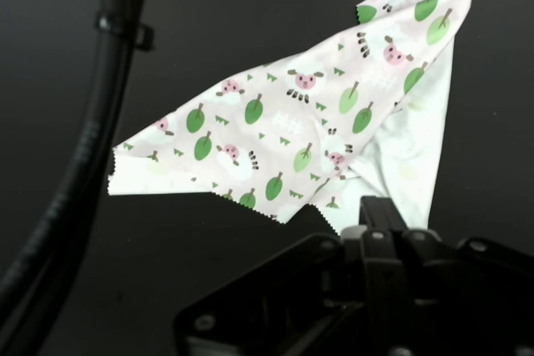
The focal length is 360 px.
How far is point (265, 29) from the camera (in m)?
0.27
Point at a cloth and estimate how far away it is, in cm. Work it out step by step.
Pixel: (259, 144)
Edges: (271, 63), (344, 195)
Apparent size = sqrt((344 - 271)^2 + (195 - 63)^2) = 151 px
Actual size: about 11.4 cm
Distance = focal length * actual size / apparent size = 360 * 11.4 / 151 = 27.2 cm
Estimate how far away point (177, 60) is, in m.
0.27
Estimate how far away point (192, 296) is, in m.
0.31
